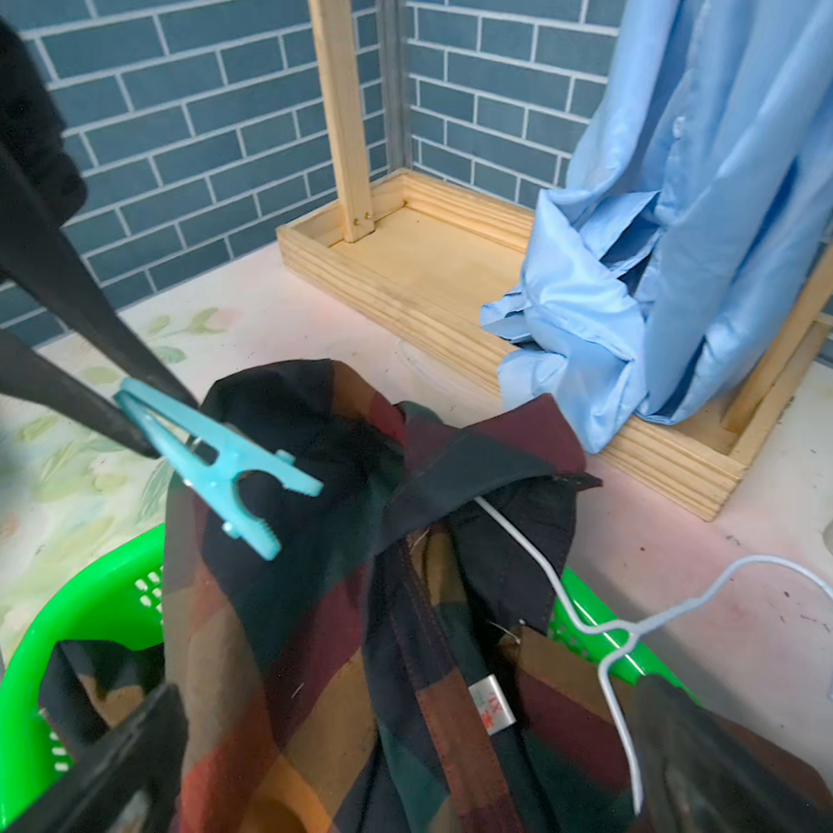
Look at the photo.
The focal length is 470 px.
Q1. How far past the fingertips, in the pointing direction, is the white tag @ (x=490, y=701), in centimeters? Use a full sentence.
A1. Along the tool axis, the white tag @ (x=490, y=701) sits beyond the tool tip by 8 centimeters.

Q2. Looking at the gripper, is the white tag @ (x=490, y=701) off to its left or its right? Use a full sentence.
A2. Relative to the end effector, the white tag @ (x=490, y=701) falls on the right.

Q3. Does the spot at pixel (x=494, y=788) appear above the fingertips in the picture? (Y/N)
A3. N.

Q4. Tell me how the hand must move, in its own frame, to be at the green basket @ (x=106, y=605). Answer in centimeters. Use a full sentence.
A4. The TCP reaches the green basket @ (x=106, y=605) after a tool-frame translation of 16 centimeters left, 11 centimeters down and 13 centimeters forward.

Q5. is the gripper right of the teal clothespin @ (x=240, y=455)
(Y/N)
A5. Y.

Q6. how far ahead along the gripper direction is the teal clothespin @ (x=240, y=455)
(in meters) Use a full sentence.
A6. Projected onto the approach axis, the distance from the fingertips to the teal clothespin @ (x=240, y=455) comes to 0.04 meters.

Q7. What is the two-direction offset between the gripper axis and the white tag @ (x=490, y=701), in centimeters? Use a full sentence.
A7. To line the gripper up with the white tag @ (x=490, y=701) in its own frame, it should move 4 centimeters right and 11 centimeters down.

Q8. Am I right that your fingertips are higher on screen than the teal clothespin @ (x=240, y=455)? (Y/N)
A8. N.

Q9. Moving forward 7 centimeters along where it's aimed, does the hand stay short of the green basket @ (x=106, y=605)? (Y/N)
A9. Y.

